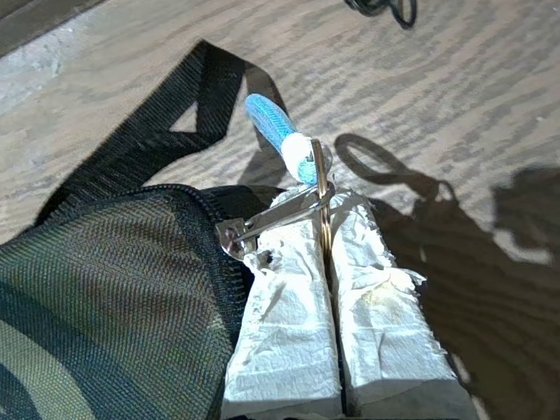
Prompt: Depth to the point at column 59, row 22, please. [millimeters]
Response: 366

Prompt: Distance of the point at column 270, row 81 from the lens? [millimeters]
Response: 321

Prompt: Which is the far one, the point at column 147, row 28 or the point at column 479, row 355?
Response: point at column 147, row 28

Prompt: For this image, determine the depth of the point at column 199, row 69. [millimeters]
Response: 332

Prompt: How far from the point at column 272, row 90 is the point at column 59, row 22? [millimeters]
Response: 188

Prompt: please estimate depth for the point at column 2, row 195
[millimeters]
Response: 396

